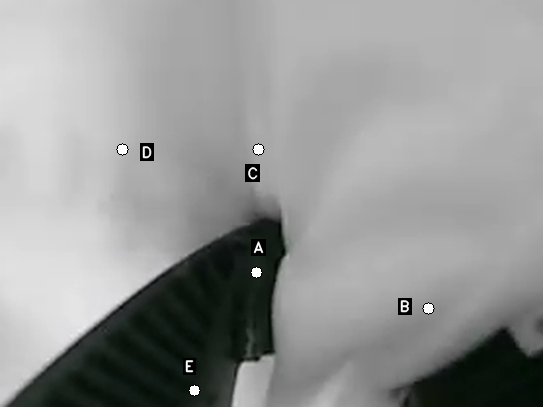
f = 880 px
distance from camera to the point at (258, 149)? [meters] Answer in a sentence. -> It's about 0.153 meters away.
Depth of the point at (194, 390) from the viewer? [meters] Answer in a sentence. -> It's roughly 0.132 meters from the lens.
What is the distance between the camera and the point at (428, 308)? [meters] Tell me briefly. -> About 0.145 meters.
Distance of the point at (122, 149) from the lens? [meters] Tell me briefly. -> Looks like 0.159 meters.
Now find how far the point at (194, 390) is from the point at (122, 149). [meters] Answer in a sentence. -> My estimate is 0.048 meters.
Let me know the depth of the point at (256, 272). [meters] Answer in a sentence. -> I'd estimate 0.156 meters.
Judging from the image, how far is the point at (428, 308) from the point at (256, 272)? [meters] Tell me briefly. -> ~0.031 meters
